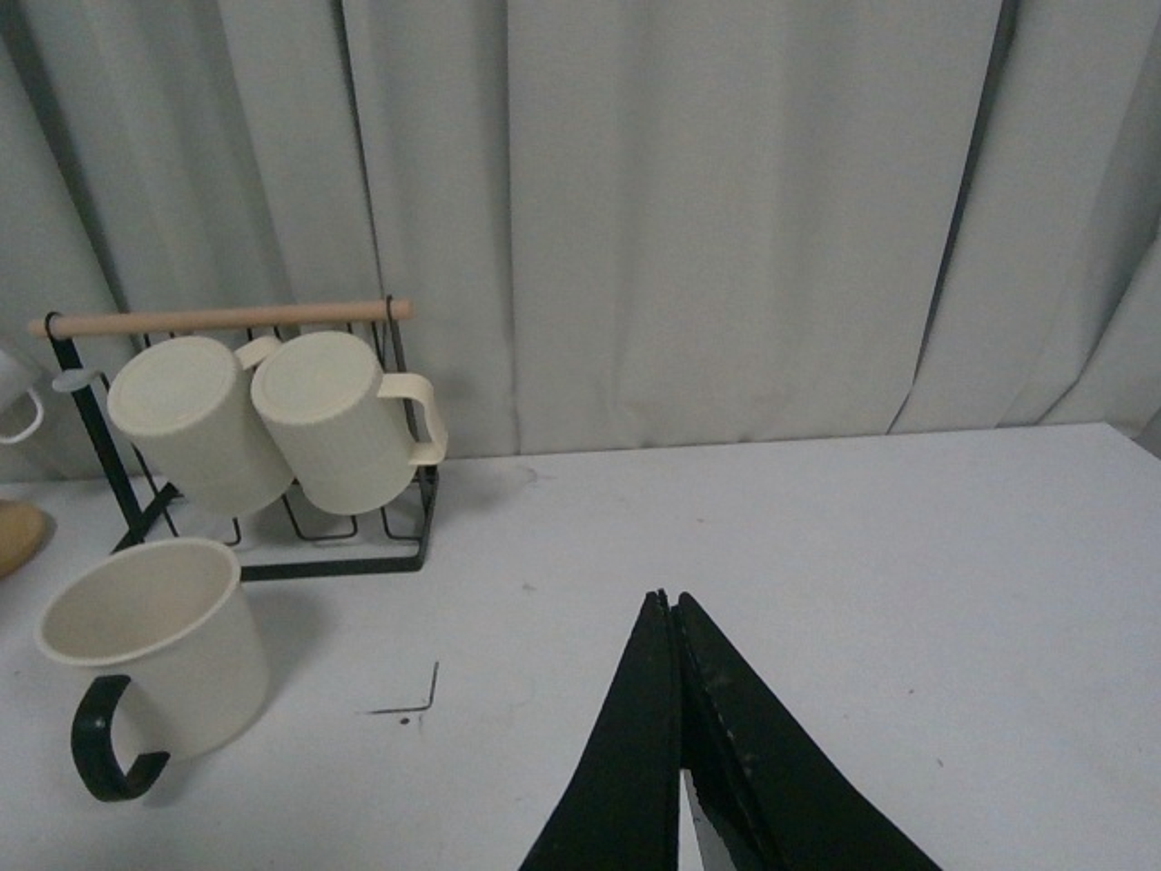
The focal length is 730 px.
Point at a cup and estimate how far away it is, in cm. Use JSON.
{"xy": [171, 697], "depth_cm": 34.6}
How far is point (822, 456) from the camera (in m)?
0.633
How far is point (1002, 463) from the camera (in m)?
0.614
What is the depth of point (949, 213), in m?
0.512
